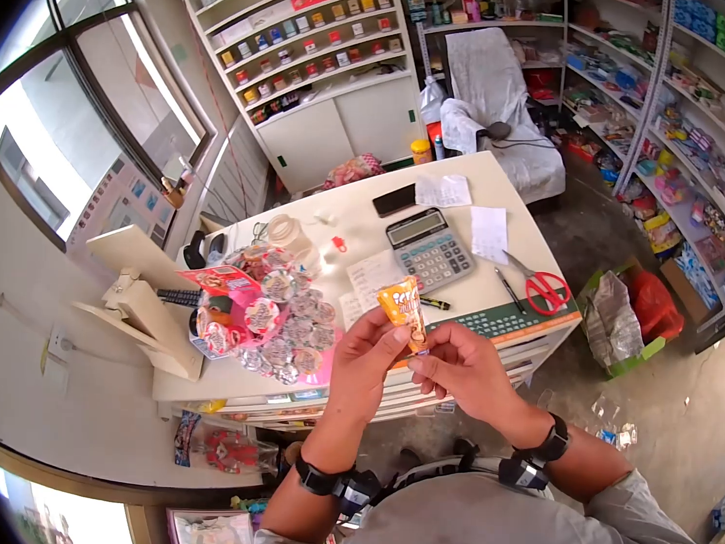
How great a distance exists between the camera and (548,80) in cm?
189.5

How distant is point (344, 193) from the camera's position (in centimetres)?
88.5

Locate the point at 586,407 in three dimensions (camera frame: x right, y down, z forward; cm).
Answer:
(112.6, 71.0, 111.1)

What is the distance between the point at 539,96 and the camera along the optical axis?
2.10 metres

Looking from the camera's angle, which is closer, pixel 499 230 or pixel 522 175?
pixel 499 230

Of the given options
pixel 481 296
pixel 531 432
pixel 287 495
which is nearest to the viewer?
pixel 531 432

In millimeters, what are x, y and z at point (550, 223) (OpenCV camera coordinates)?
(1323, -355, 1815)

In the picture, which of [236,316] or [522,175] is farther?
[522,175]

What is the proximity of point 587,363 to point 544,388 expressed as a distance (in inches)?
10.97

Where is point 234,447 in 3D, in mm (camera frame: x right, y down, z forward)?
(-617, 791, 1119)

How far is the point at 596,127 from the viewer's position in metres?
1.64

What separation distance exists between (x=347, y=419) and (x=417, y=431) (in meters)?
1.24

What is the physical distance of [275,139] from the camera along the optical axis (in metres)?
2.09

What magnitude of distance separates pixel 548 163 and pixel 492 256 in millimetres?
1331

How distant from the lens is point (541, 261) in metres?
0.60

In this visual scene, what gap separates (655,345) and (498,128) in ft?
5.30

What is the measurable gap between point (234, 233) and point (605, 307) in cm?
156.7

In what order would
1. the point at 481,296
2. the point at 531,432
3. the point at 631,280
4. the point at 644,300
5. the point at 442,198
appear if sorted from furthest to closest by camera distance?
the point at 631,280
the point at 644,300
the point at 442,198
the point at 481,296
the point at 531,432

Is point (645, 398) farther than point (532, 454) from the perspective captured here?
Yes

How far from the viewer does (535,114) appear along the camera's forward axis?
1780 millimetres

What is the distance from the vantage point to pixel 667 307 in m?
0.83

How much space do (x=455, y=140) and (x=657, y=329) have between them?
1.60m

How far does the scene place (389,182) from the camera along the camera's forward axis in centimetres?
84.3
